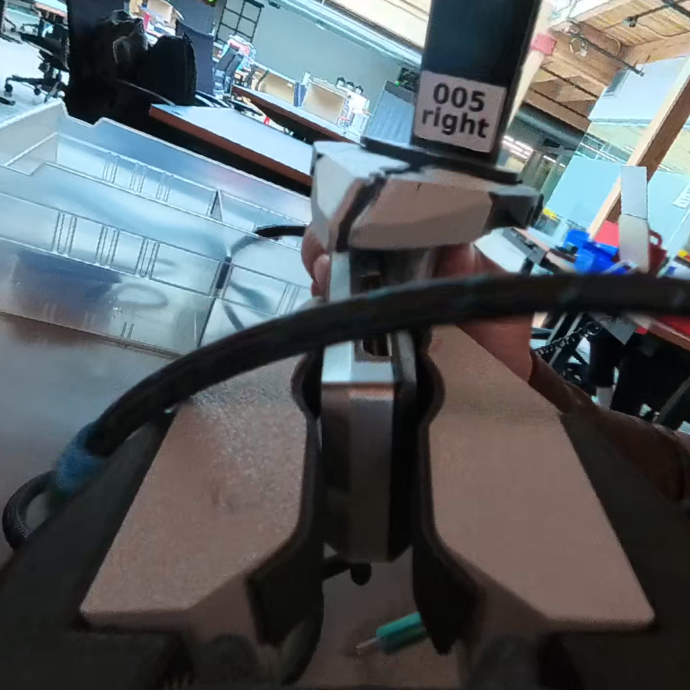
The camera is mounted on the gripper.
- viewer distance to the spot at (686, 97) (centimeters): 395.7
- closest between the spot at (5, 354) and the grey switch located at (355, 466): grey switch located at (355, 466)
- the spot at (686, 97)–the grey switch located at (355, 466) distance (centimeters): 499.2
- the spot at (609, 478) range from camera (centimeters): 7.9
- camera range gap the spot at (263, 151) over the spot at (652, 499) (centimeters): 176.9
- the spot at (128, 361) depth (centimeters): 35.4
